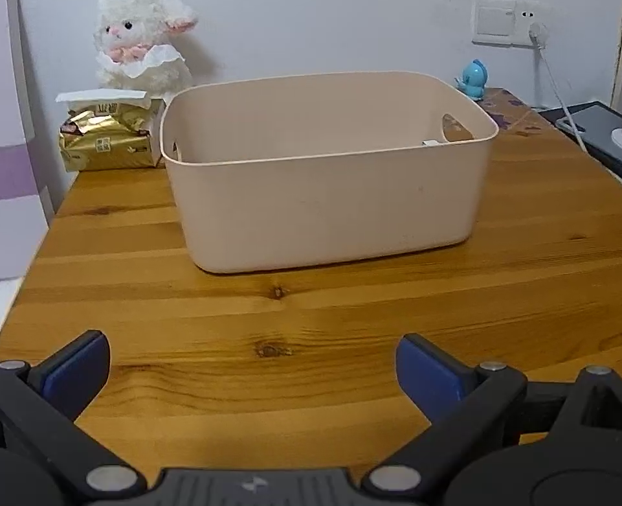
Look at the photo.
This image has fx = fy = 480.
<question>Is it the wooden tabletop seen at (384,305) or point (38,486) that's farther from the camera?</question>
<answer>the wooden tabletop seen at (384,305)</answer>
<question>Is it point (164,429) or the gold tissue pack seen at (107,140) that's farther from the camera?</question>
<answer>the gold tissue pack seen at (107,140)</answer>
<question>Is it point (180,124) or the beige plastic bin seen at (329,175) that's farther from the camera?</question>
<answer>point (180,124)</answer>
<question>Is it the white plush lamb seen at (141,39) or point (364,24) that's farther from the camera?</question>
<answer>point (364,24)</answer>
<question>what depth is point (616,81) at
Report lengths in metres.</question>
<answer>~0.902 metres</answer>
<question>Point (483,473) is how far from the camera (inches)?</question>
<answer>~2.5 inches</answer>
